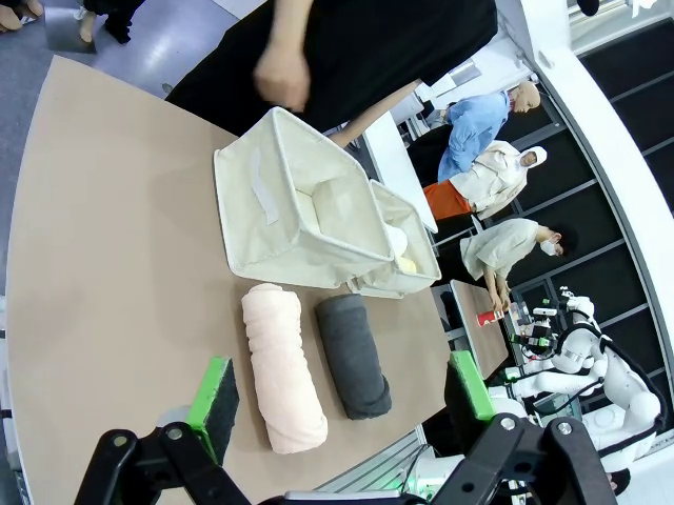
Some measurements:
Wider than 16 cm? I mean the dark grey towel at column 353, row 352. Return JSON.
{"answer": false}
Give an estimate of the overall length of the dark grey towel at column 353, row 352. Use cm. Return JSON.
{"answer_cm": 20.1}
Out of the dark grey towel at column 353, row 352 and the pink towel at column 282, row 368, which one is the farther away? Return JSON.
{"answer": "dark grey towel"}
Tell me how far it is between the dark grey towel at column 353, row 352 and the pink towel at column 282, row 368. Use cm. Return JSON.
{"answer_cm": 17.3}
